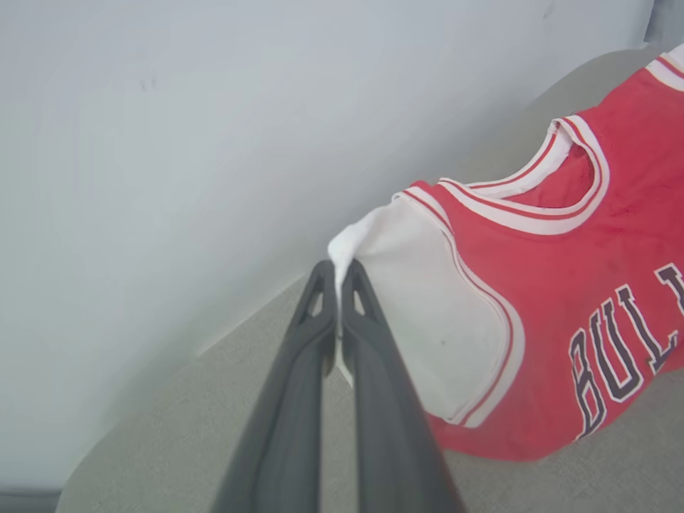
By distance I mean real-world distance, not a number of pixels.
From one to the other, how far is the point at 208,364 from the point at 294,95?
37.8cm

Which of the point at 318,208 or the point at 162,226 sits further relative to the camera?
the point at 318,208

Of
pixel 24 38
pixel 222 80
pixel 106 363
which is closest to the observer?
pixel 24 38

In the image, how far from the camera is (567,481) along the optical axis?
0.258 metres

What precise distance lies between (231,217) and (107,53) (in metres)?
0.260

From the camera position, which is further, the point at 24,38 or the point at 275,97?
the point at 275,97

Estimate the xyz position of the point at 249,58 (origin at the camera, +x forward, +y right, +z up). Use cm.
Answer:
(43.2, -11.8, 25.2)

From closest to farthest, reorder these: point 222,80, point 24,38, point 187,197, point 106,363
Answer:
1. point 24,38
2. point 222,80
3. point 187,197
4. point 106,363

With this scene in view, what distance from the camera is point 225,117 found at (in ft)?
1.518

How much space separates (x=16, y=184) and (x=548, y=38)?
89.2 cm

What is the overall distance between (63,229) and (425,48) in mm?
585

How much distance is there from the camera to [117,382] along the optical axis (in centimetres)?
65.1

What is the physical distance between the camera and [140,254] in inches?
20.59

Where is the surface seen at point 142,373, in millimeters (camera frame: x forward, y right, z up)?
(664, -377, -221)

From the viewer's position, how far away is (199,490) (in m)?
0.334

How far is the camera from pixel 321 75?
1.598 ft

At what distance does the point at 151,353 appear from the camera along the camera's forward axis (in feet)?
2.124

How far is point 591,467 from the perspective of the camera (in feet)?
0.847

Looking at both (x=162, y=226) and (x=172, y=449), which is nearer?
(x=172, y=449)

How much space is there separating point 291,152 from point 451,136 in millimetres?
333

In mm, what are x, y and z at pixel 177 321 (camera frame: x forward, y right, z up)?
(632, -294, -117)

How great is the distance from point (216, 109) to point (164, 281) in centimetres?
28.9

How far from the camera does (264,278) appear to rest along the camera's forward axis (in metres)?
0.666
